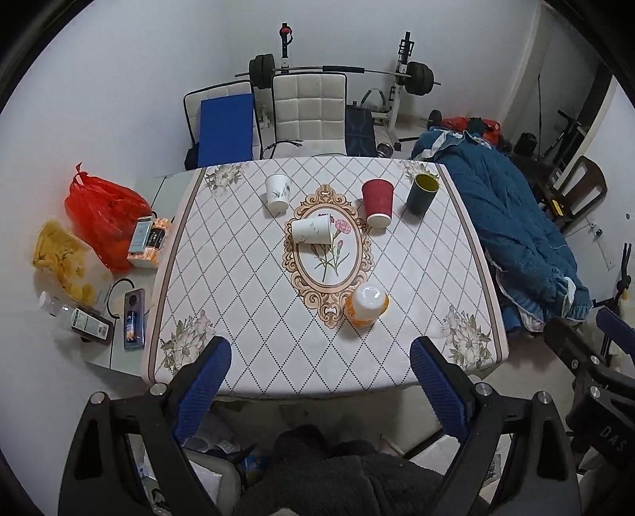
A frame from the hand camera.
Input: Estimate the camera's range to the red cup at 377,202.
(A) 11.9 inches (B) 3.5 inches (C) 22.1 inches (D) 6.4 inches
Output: C
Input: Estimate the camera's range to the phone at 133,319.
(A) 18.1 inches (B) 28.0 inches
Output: A
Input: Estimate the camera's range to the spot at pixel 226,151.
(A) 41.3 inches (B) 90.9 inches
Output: A
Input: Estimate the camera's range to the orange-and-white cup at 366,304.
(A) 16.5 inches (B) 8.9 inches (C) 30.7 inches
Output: A
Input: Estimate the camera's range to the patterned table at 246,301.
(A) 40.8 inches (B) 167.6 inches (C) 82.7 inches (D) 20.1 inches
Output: D
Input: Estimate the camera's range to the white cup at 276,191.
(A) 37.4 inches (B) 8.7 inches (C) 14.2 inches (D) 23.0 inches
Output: D
